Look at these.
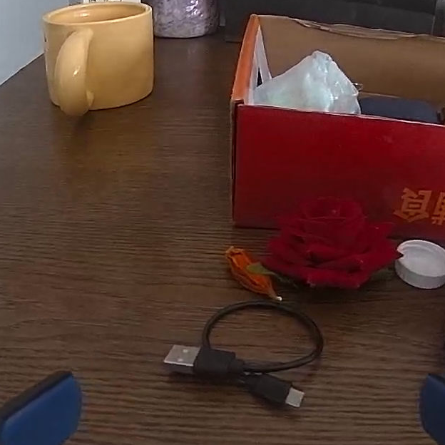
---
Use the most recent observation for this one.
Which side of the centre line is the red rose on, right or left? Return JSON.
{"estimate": "right"}
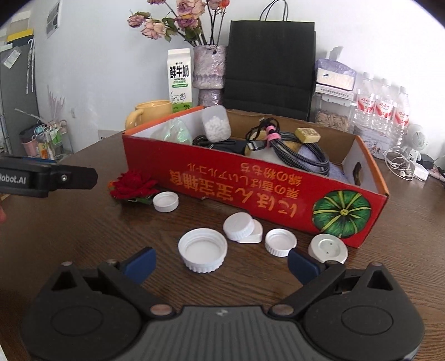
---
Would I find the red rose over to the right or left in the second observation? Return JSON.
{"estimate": "left"}
